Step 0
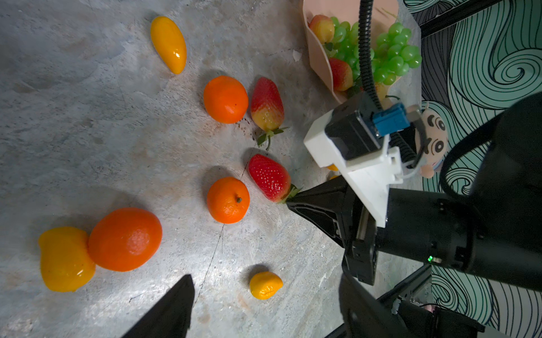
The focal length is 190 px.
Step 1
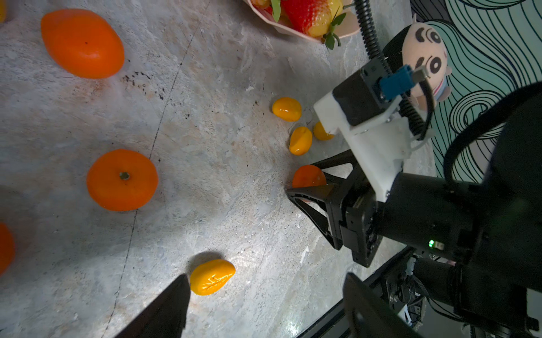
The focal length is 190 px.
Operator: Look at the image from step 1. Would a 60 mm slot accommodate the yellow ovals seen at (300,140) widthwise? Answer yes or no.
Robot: yes
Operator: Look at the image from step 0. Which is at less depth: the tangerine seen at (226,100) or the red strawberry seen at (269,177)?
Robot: the tangerine
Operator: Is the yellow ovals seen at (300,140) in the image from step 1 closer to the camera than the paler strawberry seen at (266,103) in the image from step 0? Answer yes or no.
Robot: no
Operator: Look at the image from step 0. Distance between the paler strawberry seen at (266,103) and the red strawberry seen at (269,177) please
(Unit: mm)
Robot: 74 mm
